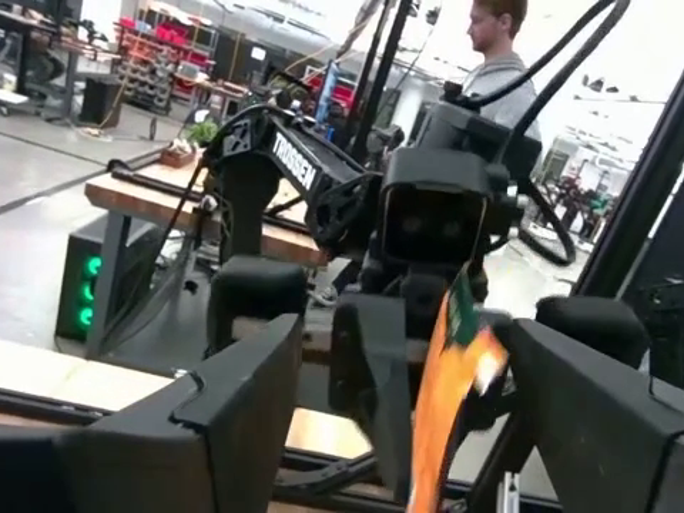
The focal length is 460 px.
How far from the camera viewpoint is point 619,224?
18.54 inches

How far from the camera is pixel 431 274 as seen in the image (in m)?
0.221

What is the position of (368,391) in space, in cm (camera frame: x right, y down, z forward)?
(1.2, 5.8, 19.7)

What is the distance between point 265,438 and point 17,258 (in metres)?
2.993

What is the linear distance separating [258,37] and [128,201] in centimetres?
408.0

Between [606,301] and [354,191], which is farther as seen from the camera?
[354,191]

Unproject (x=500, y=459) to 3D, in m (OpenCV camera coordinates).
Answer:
(0.202, 0.257, 0.567)

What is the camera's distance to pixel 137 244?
1.823 metres

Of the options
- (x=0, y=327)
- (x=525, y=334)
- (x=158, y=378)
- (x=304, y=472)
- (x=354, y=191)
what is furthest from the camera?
(x=0, y=327)

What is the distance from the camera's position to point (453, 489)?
62.6 cm

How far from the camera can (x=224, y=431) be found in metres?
0.063

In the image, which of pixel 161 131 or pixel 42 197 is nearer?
pixel 42 197

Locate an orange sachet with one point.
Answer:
[435, 399]

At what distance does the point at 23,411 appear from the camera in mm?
563

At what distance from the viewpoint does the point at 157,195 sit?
153.7 centimetres

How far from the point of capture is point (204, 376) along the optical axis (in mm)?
74

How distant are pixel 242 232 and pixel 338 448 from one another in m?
0.343

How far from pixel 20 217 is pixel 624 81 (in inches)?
205.05
